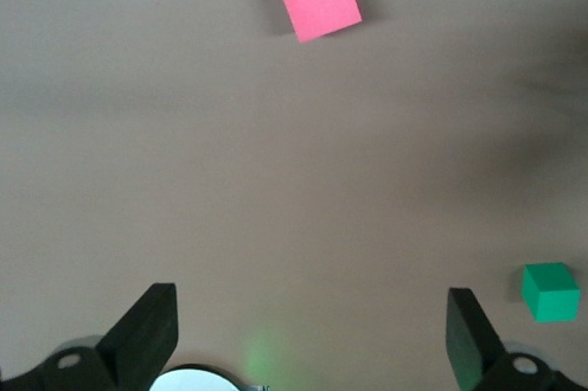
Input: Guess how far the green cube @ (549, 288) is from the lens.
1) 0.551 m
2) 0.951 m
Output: 1) 0.551 m
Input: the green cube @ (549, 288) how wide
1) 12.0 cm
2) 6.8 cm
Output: 2) 6.8 cm
